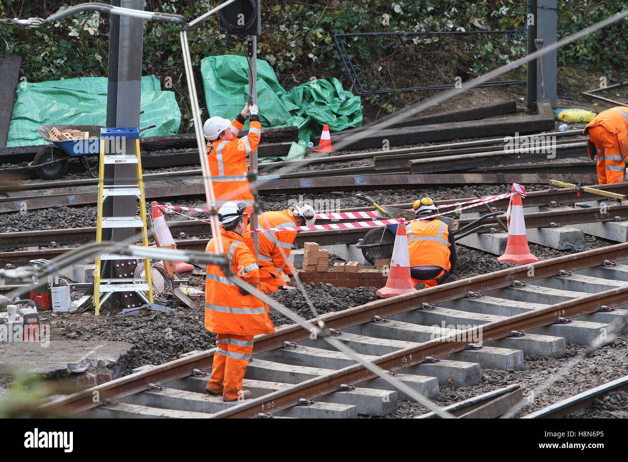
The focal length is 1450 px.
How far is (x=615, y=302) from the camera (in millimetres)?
14562

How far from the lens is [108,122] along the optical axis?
16297mm

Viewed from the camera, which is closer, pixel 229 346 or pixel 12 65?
pixel 229 346

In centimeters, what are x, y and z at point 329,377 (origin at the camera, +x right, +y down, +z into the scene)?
(12, 115, 1140)

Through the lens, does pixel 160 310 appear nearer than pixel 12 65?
Yes

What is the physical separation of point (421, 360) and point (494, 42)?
27.6 metres

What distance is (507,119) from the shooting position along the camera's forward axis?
101 ft

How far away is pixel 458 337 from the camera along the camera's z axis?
13.0 m

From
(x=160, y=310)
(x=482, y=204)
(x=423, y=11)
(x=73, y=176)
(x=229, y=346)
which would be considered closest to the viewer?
(x=229, y=346)

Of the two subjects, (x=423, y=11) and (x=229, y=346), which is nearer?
(x=229, y=346)

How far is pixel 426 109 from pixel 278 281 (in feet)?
62.9

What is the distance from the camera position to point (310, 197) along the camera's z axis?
78.5 feet

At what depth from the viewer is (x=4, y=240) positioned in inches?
754

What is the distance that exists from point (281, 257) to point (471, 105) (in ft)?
62.1

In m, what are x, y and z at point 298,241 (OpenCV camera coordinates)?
(-0.20, 0.15, 19.47)

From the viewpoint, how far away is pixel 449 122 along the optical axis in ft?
103

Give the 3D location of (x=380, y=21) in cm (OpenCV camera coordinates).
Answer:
(173, -539, 3741)

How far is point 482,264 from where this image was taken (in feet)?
58.4

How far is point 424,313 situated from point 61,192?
10934 millimetres

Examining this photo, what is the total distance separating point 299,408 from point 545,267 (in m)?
6.03

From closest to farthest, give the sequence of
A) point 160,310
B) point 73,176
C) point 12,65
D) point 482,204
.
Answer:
point 160,310 → point 482,204 → point 73,176 → point 12,65

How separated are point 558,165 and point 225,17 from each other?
12.5m

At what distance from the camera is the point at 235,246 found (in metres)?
11.2
